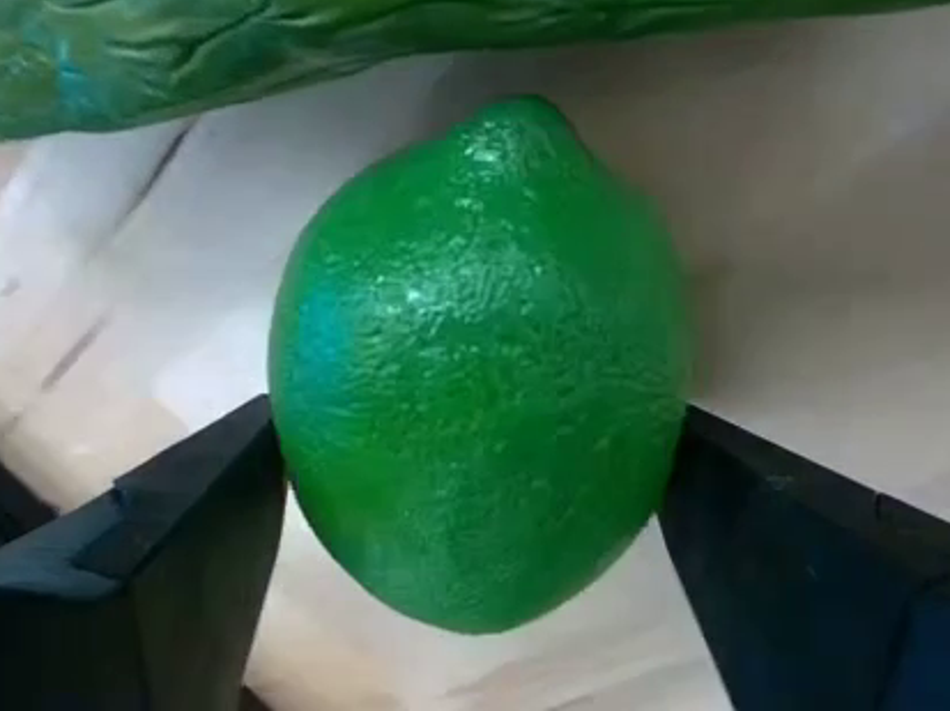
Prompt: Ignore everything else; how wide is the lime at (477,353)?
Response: 52 mm

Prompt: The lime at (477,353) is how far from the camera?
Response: 77 mm

